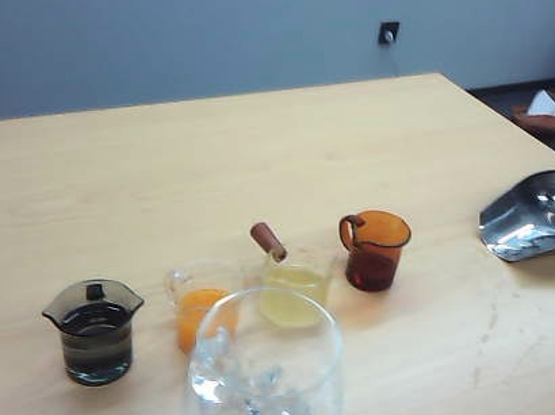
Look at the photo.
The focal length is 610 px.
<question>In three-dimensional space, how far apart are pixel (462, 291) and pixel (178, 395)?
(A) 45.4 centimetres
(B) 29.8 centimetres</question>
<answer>(B)</answer>
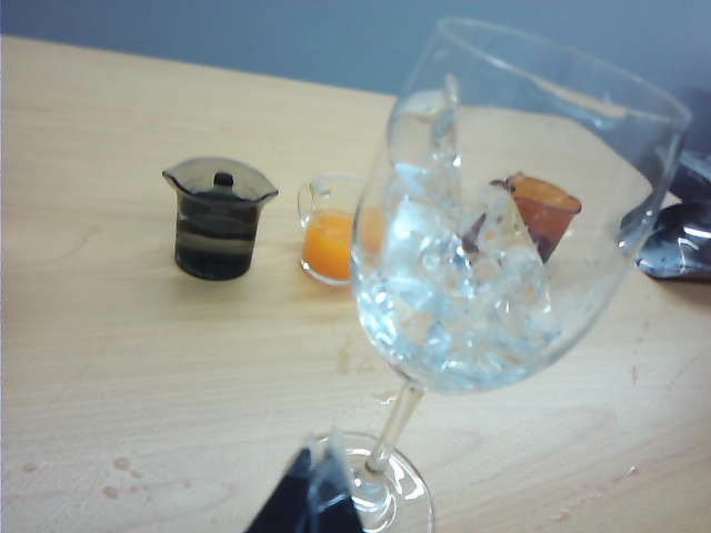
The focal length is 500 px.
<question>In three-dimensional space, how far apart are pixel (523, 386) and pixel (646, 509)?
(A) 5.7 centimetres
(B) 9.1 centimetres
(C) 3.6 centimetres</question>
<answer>(B)</answer>
